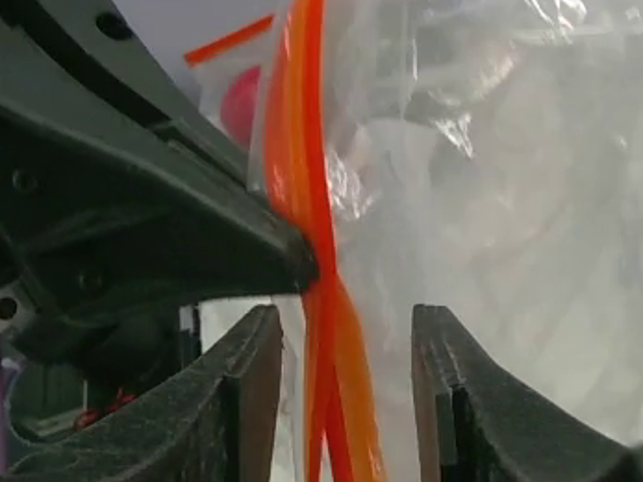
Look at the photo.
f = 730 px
Measure the straight-line distance from the surface at (501, 418) to the surface at (119, 445). A rough figure will do.
=> 43 mm
Measure the straight-line distance from the surface at (130, 201) to the surface at (138, 412). A rough figure will do.
=> 83 mm
Measure the straight-line distance from the surface at (126, 290) to the surface at (173, 190). A rough figure will do.
=> 44 mm
